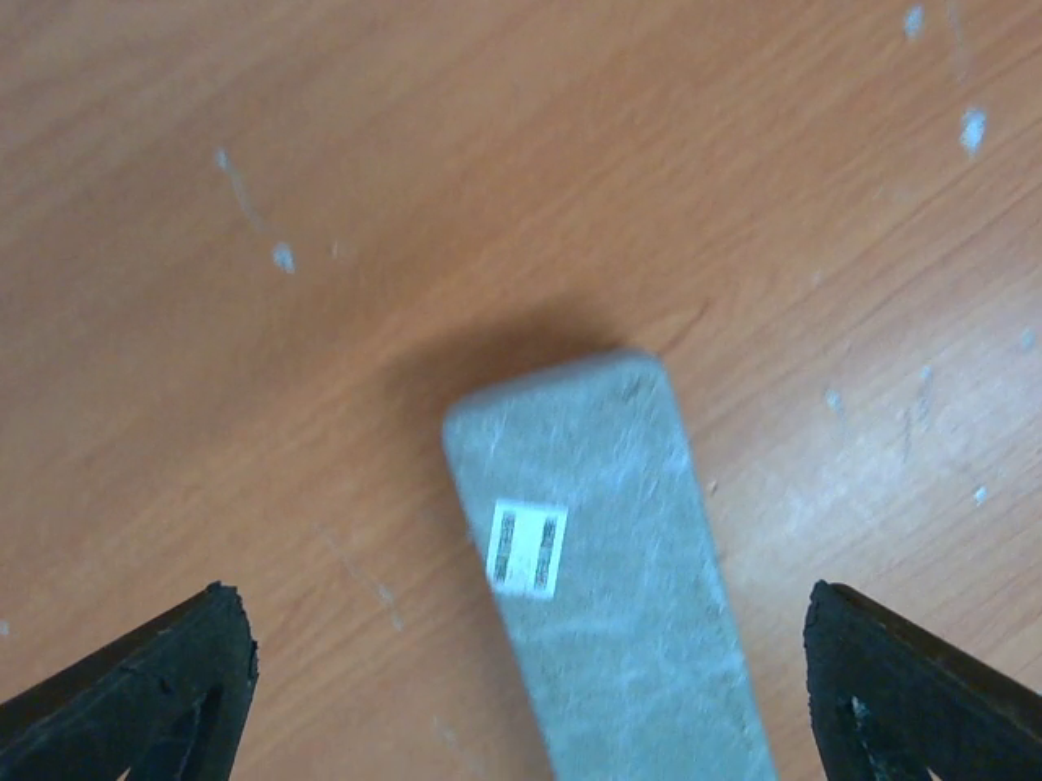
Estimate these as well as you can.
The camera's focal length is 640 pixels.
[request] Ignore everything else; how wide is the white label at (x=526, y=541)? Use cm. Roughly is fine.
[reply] I'd say 2 centimeters.
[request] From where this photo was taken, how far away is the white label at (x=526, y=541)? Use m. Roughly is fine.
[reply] Maybe 0.18 meters.
